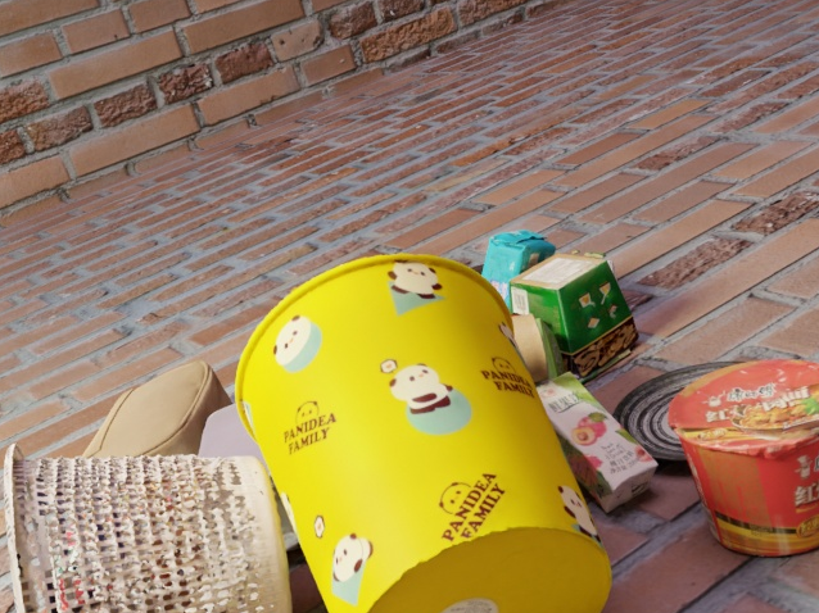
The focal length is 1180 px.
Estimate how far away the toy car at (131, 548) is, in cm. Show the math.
Opposite edges: (89, 545), (184, 545)
True span ~ 8.4 cm
Apparent span = 184 - 89 = 95 px
Distance from the camera = focal length * true span / apparent span = 1180 * 8.4 / 95 = 104.3 cm
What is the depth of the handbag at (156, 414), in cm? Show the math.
Opposite edges: (82, 454), (224, 388)
True span ~ 16.8 cm
Apparent span = sqrt((224 - 82)**2 + (454 - 388)**2) = 157 px
Distance from the camera = focal length * true span / apparent span = 1180 * 16.8 / 157 = 126.3 cm
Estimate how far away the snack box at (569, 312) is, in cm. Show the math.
Opposite edges: (545, 259), (606, 369)
True span ~ 13.6 cm
Apparent span = sqrt((606 - 545)**2 + (369 - 259)**2) = 126 px
Distance from the camera = focal length * true span / apparent span = 1180 * 13.6 / 126 = 127.4 cm
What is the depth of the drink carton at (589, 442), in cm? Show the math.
Opposite edges: (540, 383), (638, 495)
True span ~ 12.9 cm
Apparent span = sqrt((638 - 540)**2 + (495 - 383)**2) = 149 px
Distance from the camera = focal length * true span / apparent span = 1180 * 12.9 / 149 = 102.2 cm
